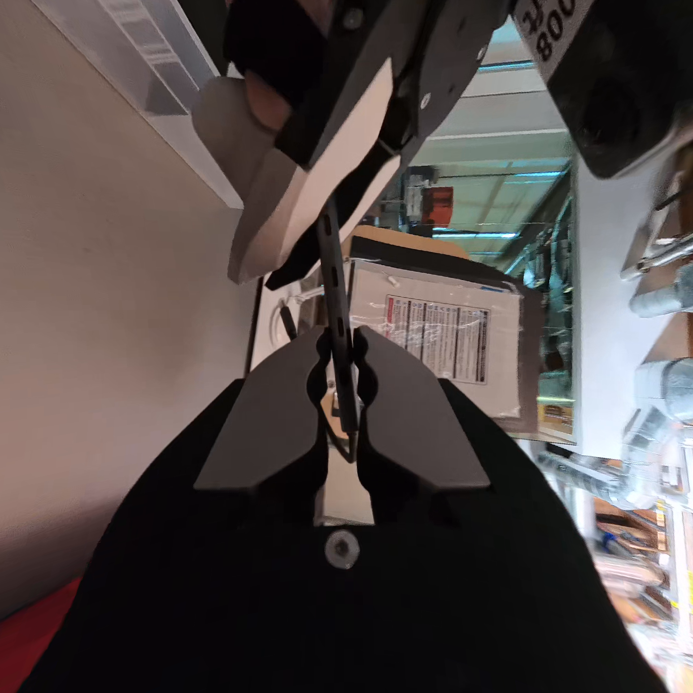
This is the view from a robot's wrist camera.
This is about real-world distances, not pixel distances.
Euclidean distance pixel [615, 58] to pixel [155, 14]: 0.23 meters
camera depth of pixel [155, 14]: 0.17 meters
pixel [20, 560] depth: 0.19 meters
